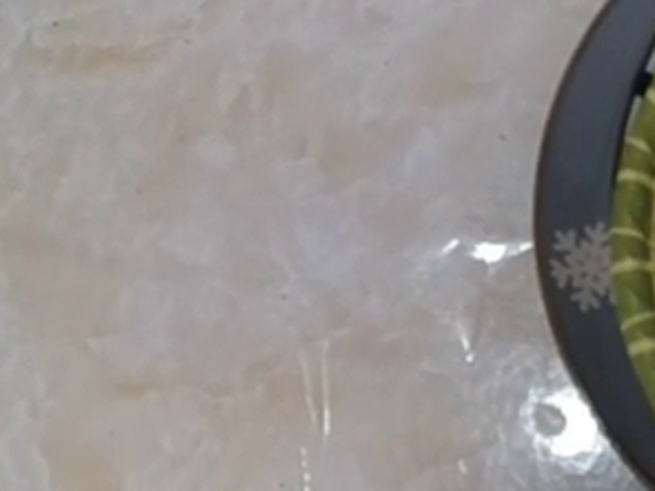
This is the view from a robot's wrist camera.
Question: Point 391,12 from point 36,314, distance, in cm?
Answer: around 16.3 centimeters

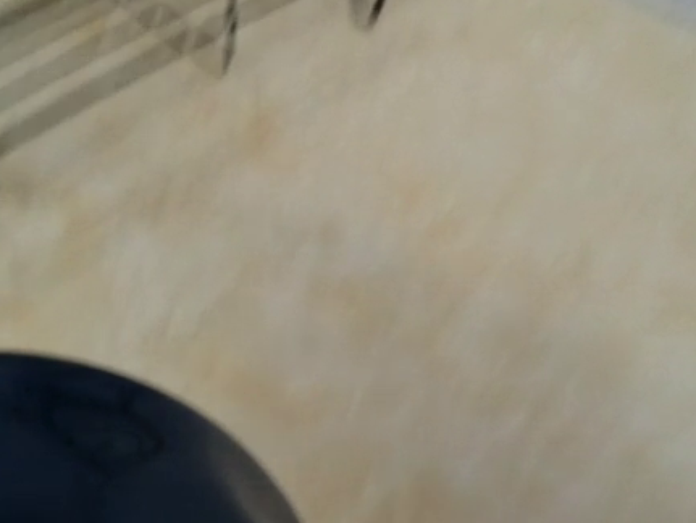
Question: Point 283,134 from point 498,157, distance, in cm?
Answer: around 9.9 centimeters

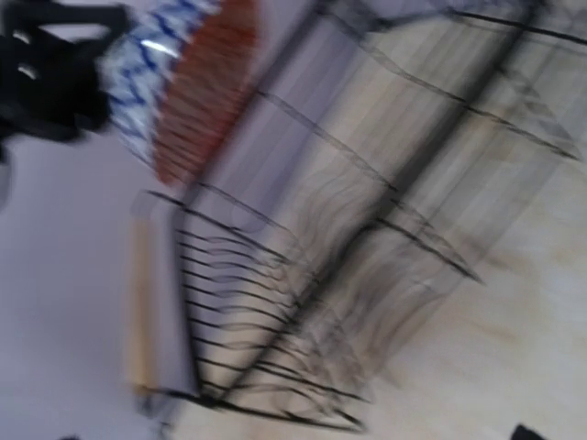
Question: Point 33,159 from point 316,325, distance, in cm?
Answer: around 41.5 centimeters

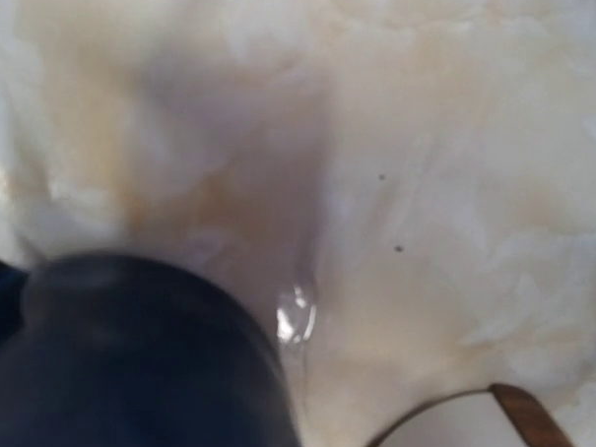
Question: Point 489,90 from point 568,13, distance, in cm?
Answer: around 2.7 centimeters

